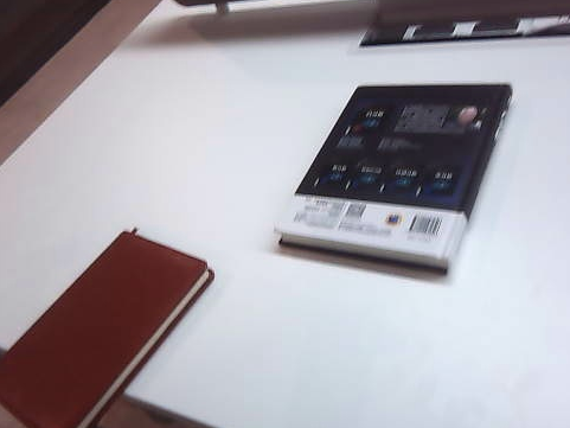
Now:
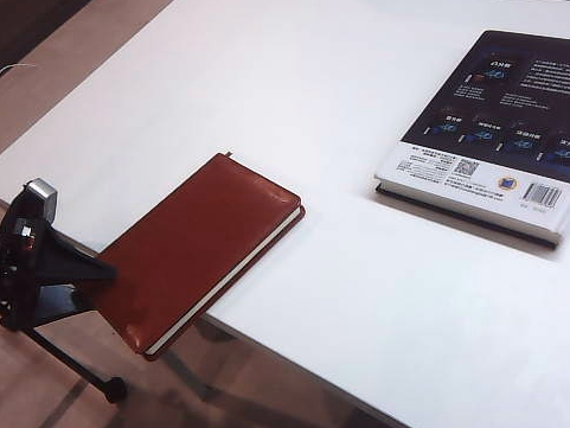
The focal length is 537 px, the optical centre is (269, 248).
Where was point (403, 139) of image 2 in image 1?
[296, 192]
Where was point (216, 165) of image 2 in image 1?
[121, 244]
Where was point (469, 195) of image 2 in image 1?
[361, 235]
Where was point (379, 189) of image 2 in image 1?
[282, 242]
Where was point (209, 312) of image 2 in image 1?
[126, 392]
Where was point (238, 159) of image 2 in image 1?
[144, 234]
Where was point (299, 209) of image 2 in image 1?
[207, 273]
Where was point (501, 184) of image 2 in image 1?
[388, 221]
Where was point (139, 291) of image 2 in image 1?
[51, 383]
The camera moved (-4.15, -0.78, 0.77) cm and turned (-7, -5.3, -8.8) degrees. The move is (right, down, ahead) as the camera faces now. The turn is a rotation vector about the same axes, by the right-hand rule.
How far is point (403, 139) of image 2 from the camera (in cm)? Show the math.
In image 1: (296, 192)
Lens distortion: small
Without the rotation = (296, 192) rotated by (7, 5.3, 8.8) degrees = (361, 133)
Shift in x = 361 - 403 = -42 px
Pixels from centre = 361 - 269 = 92 px
Depth = (focal length · move right - pixels from centre · move ahead) / shift = (537 · (-4.15) - 92 · 0.77) / (-42) = (-2228.55 - 70.84) / (-42) = -2299.39 / (-42) = 54.7 cm
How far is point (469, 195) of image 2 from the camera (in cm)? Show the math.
In image 1: (361, 235)
Lens distortion: small
Without the rotation = (361, 235) rotated by (7, 5.3, 8.8) degrees = (420, 187)
Shift in x = 420 - 469 = -49 px
Pixels from centre = 420 - 269 = 151 px
Depth = (focal length · move right - pixels from centre · move ahead) / shift = (537 · (-4.15) - 151 · 0.77) / (-49) = (-2228.55 - 116.27) / (-49) = -2344.82 / (-49) = 47.9 cm
